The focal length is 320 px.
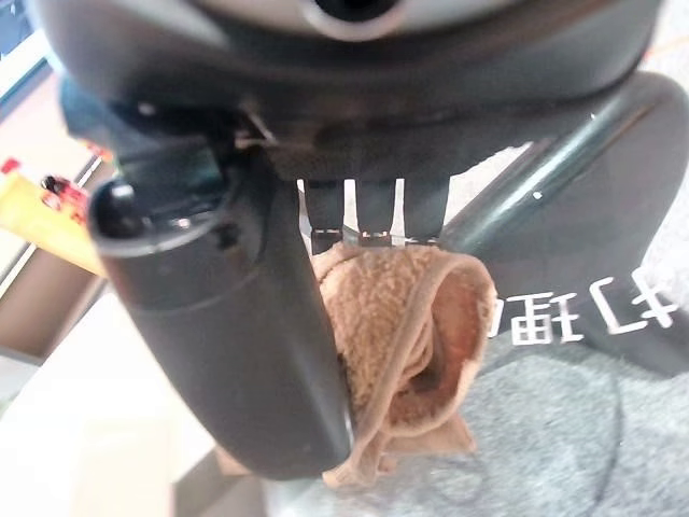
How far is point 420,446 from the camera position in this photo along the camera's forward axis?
0.110m

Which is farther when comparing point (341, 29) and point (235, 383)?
point (235, 383)

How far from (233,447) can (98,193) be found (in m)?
0.058

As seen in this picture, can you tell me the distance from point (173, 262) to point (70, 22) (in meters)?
0.032

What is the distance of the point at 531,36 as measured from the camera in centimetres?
4.1

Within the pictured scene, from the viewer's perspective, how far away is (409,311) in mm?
82

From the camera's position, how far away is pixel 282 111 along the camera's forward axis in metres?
0.049

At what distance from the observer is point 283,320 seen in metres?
0.060

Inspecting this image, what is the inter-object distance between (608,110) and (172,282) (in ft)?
0.706

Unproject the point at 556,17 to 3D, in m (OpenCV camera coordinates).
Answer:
(0.026, -0.031, 0.039)

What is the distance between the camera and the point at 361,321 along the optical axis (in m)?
0.085

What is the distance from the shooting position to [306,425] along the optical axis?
0.072 m

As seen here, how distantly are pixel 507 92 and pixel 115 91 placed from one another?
0.057 metres

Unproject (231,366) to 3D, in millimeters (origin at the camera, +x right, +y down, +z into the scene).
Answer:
(-21, 18, 61)

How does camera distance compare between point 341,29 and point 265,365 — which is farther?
point 265,365

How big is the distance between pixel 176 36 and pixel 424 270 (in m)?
0.069

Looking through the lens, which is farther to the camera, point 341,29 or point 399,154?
point 399,154

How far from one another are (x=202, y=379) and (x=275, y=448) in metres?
0.026

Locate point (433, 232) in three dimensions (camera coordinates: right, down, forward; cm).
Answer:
(3.3, -1.4, 11.9)

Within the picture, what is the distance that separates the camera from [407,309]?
8.2cm

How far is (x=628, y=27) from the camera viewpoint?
42mm
